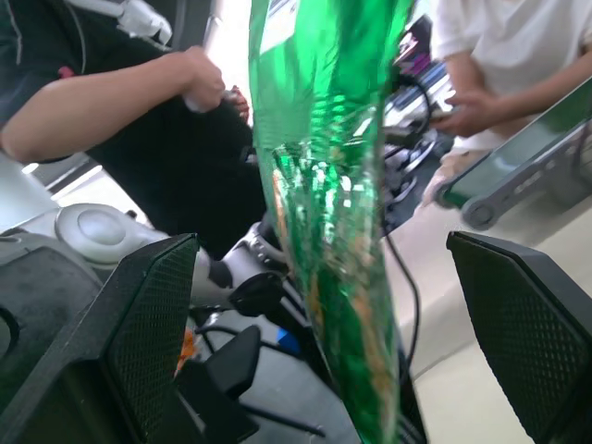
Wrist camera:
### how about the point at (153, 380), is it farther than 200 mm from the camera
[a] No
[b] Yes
a

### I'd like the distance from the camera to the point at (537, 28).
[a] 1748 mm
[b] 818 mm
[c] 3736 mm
b

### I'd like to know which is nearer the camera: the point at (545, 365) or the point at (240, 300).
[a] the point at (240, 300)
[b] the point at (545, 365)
b

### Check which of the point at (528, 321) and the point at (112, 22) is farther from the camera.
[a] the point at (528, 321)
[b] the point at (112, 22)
b

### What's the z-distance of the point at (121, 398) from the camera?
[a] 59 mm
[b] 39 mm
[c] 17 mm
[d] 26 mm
a

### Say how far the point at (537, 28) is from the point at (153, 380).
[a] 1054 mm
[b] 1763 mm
a

